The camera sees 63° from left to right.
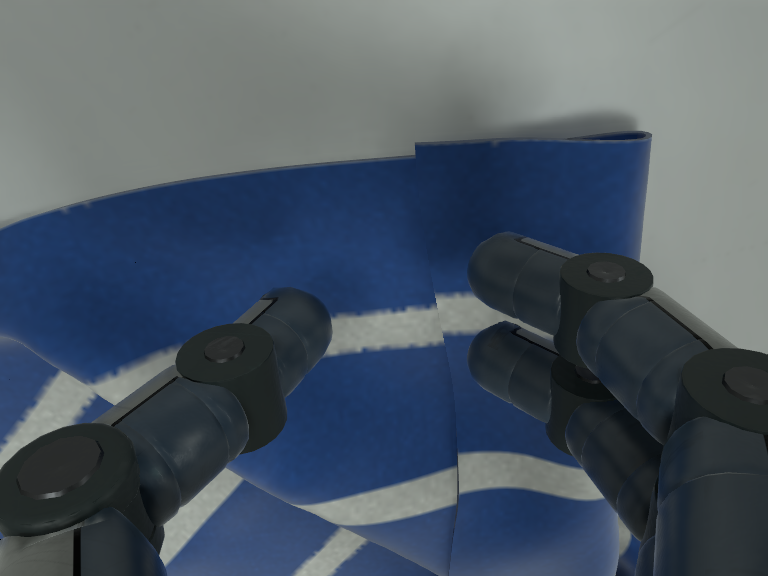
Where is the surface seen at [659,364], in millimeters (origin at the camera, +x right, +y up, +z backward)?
(34, -10, -78)

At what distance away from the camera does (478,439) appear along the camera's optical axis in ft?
0.57

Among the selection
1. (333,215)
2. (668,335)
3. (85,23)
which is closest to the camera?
(668,335)

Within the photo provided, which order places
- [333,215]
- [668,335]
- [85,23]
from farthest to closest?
[333,215] → [85,23] → [668,335]

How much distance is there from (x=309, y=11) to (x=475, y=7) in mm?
32

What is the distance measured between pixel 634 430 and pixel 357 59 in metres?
0.09

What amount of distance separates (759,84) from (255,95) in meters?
0.11

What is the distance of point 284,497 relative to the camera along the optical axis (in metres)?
0.16

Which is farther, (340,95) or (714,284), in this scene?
(714,284)

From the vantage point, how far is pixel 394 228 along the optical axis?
0.14 meters

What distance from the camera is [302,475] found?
0.16 m

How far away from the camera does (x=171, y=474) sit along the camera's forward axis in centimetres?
8.5

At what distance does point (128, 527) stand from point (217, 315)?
0.08m

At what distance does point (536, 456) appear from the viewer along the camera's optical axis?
0.17 meters

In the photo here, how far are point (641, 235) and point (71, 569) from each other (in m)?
0.12

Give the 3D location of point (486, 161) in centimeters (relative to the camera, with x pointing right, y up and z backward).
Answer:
(2.2, 2.7, -13.3)

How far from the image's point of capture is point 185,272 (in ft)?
0.48

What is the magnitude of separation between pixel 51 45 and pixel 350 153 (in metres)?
0.06

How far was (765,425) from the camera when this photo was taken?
0.07m

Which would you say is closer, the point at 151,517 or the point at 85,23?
the point at 151,517

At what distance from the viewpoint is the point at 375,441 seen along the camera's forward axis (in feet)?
0.54

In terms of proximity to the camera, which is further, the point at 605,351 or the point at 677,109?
the point at 677,109

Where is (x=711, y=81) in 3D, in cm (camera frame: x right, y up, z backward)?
(7.0, 4.4, -13.3)
